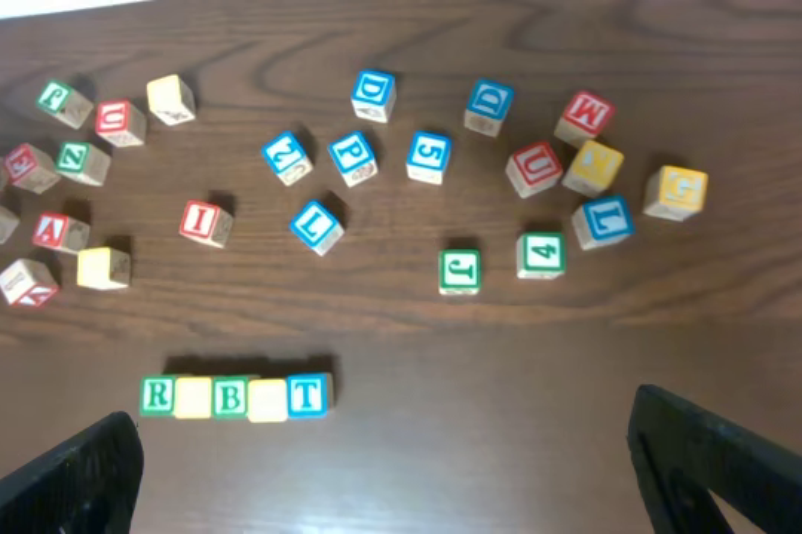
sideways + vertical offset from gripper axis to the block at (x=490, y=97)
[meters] Right 0.096 m; up 0.033 m.
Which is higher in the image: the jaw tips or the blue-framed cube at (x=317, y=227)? The blue-framed cube at (x=317, y=227).
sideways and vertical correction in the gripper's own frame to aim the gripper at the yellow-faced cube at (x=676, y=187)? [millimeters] Right 230 mm; down 25 mm.
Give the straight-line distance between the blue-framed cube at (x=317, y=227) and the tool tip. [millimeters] About 305 mm.
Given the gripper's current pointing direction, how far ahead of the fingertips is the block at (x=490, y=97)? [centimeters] About 34.3 cm.
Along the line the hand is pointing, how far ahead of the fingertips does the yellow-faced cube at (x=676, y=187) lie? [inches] About 11.1 in.
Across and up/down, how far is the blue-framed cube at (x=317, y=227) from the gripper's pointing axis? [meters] Left 0.044 m; down 0.063 m.
